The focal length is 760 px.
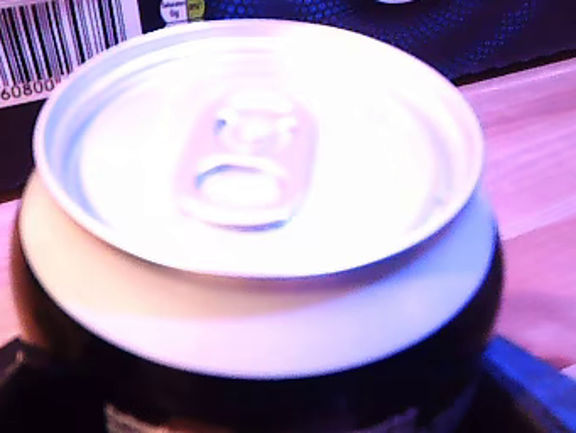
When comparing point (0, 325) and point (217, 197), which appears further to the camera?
point (0, 325)

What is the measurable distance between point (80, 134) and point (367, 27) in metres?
0.201

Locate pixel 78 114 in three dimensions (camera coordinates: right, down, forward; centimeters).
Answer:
(-2.7, -1.3, 9.7)

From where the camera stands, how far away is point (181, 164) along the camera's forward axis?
9.1 centimetres

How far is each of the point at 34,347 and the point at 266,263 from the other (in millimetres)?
35

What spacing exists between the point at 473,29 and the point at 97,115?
0.235 metres

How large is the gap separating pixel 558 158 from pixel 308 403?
0.226 metres

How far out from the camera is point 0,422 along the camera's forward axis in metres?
0.103

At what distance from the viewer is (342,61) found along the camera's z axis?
4.20 inches

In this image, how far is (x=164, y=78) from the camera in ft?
0.341

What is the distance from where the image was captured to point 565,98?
0.313m

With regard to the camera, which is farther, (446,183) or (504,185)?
(504,185)

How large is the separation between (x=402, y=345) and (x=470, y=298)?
11mm

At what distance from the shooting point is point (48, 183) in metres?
0.085

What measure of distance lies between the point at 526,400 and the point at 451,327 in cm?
2.2

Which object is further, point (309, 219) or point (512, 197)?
point (512, 197)

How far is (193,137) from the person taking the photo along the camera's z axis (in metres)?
0.095

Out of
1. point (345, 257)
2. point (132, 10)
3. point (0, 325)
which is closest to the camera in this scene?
point (345, 257)

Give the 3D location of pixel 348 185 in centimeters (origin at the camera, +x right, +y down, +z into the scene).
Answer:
(0.7, -0.4, 9.1)

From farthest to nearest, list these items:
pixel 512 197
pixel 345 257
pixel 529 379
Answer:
pixel 512 197
pixel 529 379
pixel 345 257

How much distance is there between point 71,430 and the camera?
96mm

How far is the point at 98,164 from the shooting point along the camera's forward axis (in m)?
0.091

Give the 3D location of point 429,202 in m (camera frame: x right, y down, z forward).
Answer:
(0.016, -0.002, 0.089)
